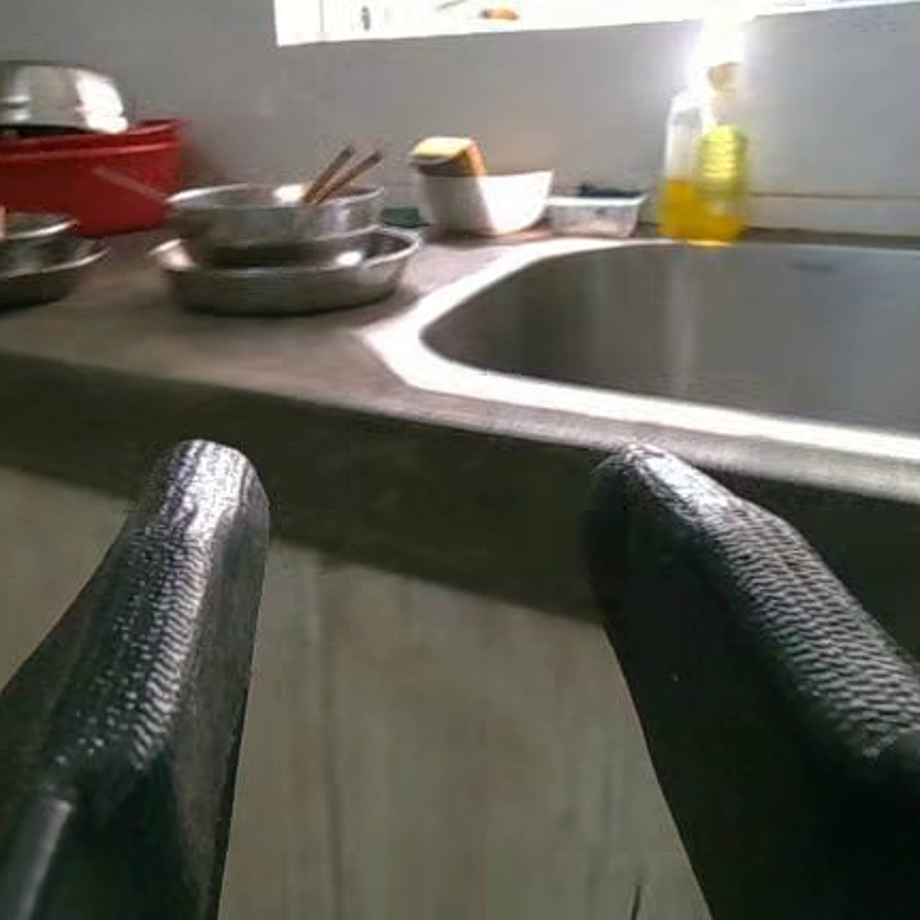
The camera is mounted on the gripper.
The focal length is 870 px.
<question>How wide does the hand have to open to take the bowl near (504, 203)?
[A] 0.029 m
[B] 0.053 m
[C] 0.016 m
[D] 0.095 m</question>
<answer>[B] 0.053 m</answer>
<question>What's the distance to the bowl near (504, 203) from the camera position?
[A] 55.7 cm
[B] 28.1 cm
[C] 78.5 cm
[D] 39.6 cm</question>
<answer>[C] 78.5 cm</answer>
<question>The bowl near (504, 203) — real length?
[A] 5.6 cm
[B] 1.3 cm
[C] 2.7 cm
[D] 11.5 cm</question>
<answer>[D] 11.5 cm</answer>
